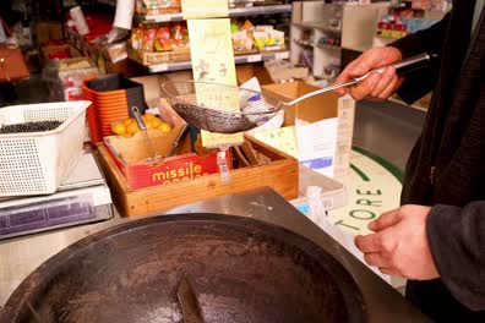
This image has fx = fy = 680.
(1) Could you work out the distance between the wire mesh scoop seen at (250,103) and the white plastic basket seen at (23,148)? Give it in m.
Solution: roughly 0.44 m
